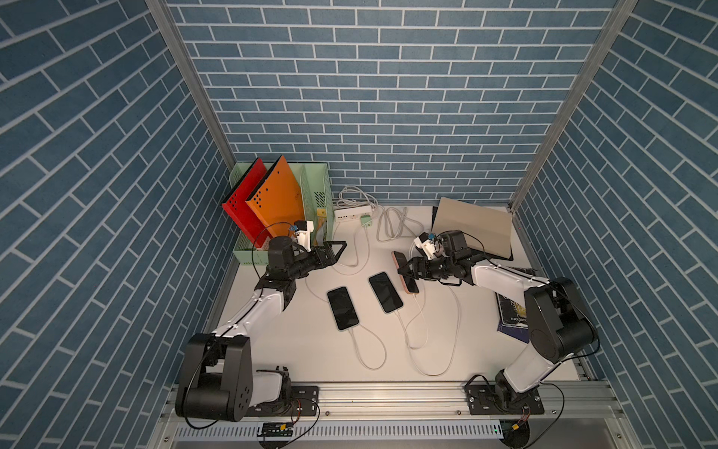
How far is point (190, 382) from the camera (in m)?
0.401
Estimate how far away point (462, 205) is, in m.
1.244
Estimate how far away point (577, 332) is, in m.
0.480
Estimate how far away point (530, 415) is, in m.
0.729
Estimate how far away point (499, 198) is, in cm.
125.6
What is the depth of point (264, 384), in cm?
57.5
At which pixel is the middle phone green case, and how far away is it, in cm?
(380, 282), 99.8 cm
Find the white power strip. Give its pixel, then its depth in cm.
(351, 216), 114.8 cm
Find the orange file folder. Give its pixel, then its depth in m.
(276, 205), 0.989 m
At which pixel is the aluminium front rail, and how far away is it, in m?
(561, 399), 0.678 m
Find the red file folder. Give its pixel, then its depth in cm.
(236, 203), 84.4 cm
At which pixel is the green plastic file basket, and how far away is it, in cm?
(313, 180), 104.0 cm
